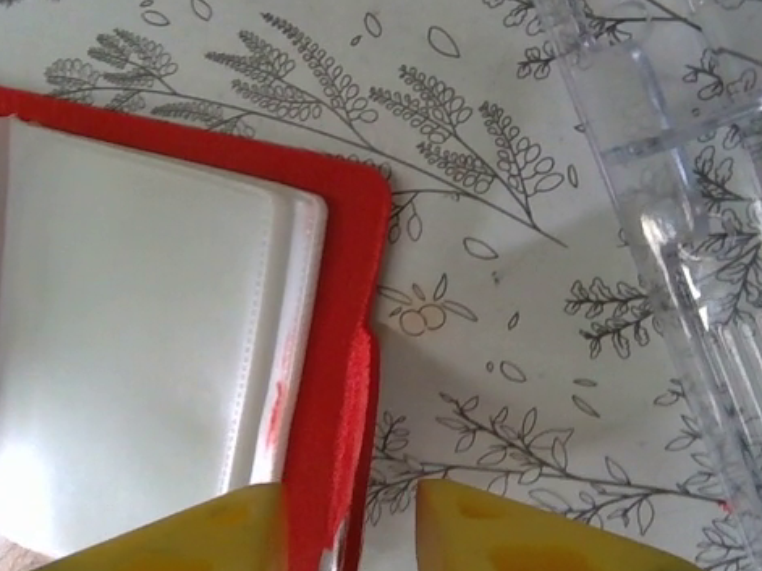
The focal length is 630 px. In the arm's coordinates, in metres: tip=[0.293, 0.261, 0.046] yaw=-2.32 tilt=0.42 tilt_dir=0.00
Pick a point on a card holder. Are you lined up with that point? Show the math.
Card holder: pixel (348, 256)
Where the gripper would land: (399, 429)
Error right in the picture: about -0.009 m
Error up in the picture: about 0.035 m
Picture right, in the arm's axes = (cos(yaw), sin(yaw)) = (cos(-2.32), sin(-2.32)) = (-0.681, -0.732)
Picture up, in the arm's axes = (-sin(yaw), cos(yaw)) = (0.732, -0.681)
Move = error right * picture right + error up * picture up = -0.009 * (-0.681, -0.732) + 0.035 * (0.732, -0.681) = (0.032, -0.017) m
Target = tip + move = (0.293, 0.261) + (0.032, -0.017) = (0.325, 0.244) m
Length of the move = sqrt(0.032^2 + (-0.017)^2) = 0.036 m
Lined up (within 0.02 m)? 0.036 >= 0.02, so no
